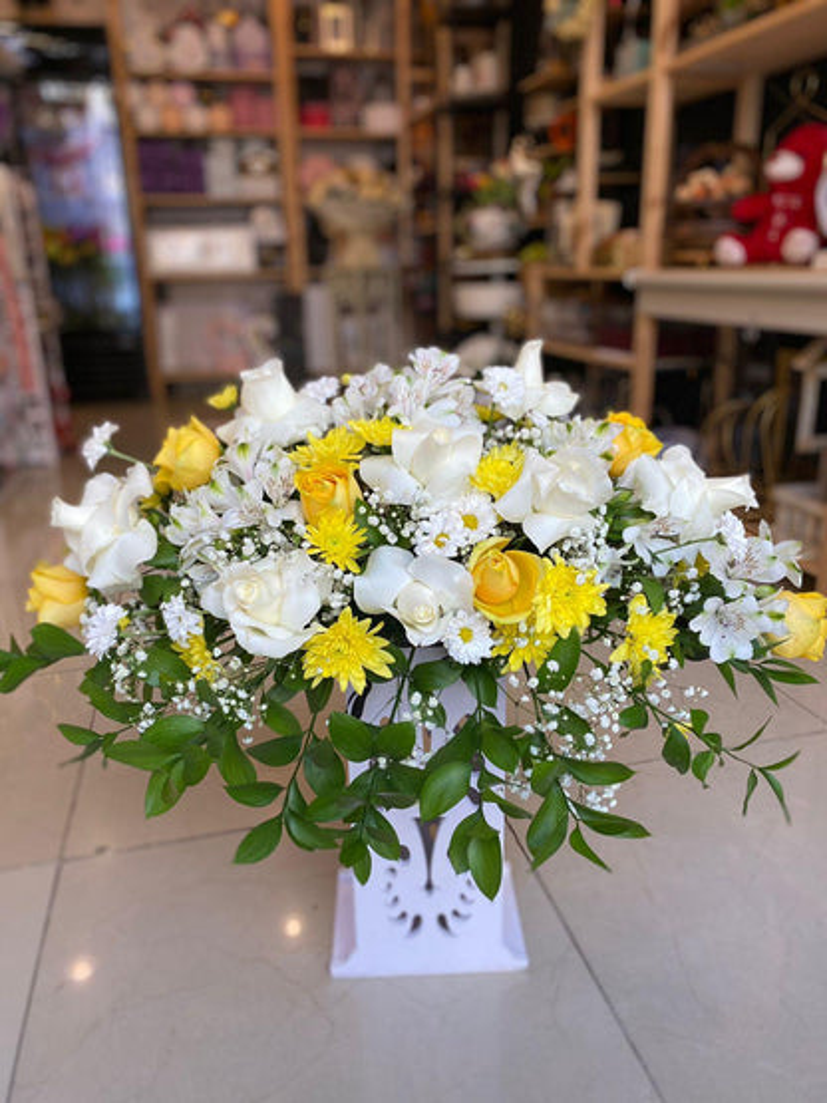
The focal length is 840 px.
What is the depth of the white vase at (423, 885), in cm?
86.8
